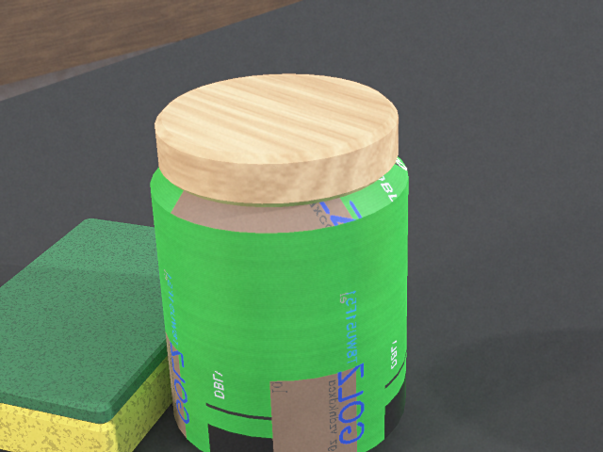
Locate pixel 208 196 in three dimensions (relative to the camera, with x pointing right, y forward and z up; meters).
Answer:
(-0.024, 0.281, 0.008)

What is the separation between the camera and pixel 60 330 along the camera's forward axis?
0.35 m

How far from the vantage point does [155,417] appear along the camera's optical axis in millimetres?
340

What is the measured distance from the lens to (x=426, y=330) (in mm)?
388

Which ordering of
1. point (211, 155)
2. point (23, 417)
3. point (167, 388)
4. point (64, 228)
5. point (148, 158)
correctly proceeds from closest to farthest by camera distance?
point (211, 155) → point (23, 417) → point (167, 388) → point (64, 228) → point (148, 158)

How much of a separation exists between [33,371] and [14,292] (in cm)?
5.3

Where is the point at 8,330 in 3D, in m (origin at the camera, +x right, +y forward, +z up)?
(-0.095, 0.349, -0.034)

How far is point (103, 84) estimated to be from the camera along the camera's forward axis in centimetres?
65.2

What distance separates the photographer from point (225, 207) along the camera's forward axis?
0.923ft

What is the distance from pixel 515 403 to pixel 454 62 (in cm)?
35.9

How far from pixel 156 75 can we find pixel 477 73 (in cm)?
19.5

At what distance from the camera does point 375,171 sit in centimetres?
28.6

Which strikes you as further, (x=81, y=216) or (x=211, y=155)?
(x=81, y=216)

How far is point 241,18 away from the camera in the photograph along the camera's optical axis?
12.555ft

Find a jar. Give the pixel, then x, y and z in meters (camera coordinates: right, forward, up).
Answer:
(283, 264), at (-0.005, 0.281, -0.010)

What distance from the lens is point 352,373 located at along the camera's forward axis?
0.30 metres

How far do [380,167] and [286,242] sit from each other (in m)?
0.03

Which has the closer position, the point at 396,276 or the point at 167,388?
the point at 396,276
